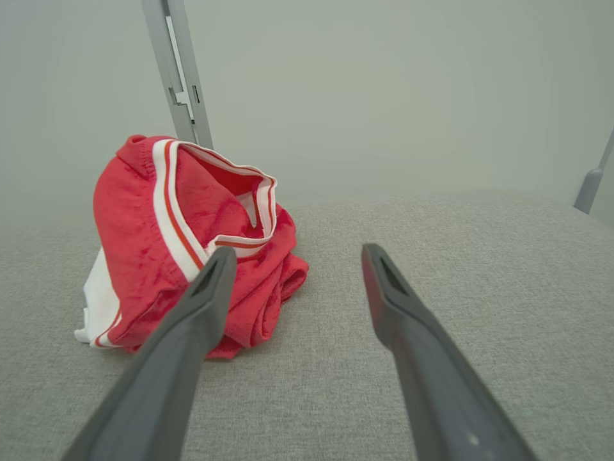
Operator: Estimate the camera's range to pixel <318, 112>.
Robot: approx. 69.5cm
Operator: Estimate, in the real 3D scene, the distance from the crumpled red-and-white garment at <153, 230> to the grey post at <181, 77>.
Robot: approx. 59.6cm
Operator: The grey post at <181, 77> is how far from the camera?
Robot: approx. 64.9cm
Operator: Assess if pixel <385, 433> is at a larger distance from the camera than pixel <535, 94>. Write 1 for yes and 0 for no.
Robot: 0
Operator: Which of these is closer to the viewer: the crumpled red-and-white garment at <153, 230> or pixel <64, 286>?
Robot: the crumpled red-and-white garment at <153, 230>
